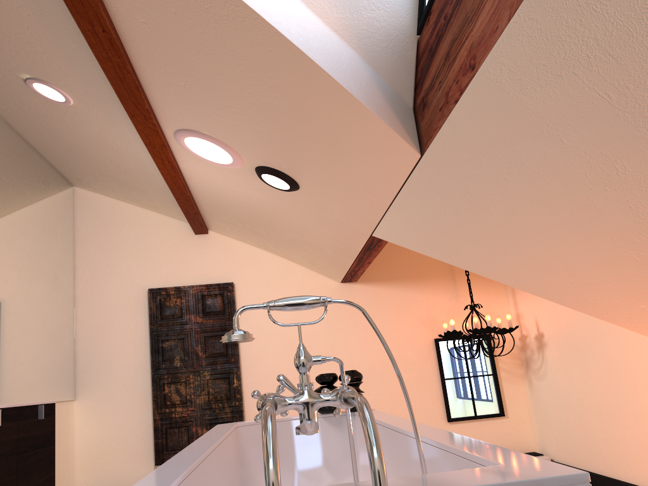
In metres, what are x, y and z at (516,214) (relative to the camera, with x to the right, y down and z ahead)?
(0.60, -0.16, 1.75)

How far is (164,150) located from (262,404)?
6.91 ft

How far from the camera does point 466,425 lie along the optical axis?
4305 mm

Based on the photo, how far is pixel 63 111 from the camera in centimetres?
292

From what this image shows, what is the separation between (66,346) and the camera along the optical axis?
13.2 ft

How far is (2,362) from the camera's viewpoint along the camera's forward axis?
3052 mm

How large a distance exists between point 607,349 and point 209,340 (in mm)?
2687

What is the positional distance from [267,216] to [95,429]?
2075mm

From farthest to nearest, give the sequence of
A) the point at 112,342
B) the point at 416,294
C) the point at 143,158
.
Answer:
the point at 416,294 → the point at 112,342 → the point at 143,158

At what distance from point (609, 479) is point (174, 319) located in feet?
10.2

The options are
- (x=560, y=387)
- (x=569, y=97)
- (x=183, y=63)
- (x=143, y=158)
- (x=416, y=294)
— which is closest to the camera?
(x=569, y=97)

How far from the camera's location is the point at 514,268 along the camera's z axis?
203 cm

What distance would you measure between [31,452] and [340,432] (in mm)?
1430

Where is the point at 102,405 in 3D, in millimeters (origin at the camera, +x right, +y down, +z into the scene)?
(-1626, 1033, 4123)

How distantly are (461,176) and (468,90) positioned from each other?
0.39m

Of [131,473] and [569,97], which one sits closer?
[569,97]

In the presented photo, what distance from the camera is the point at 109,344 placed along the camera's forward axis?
4217 millimetres

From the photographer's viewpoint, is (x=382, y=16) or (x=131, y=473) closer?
(x=382, y=16)

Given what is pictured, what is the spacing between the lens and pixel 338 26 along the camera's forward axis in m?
1.80

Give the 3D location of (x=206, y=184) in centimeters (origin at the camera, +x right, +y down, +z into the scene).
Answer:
(-70, -48, 332)

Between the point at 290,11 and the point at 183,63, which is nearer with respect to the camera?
the point at 290,11

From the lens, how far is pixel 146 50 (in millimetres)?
2025

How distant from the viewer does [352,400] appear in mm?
984
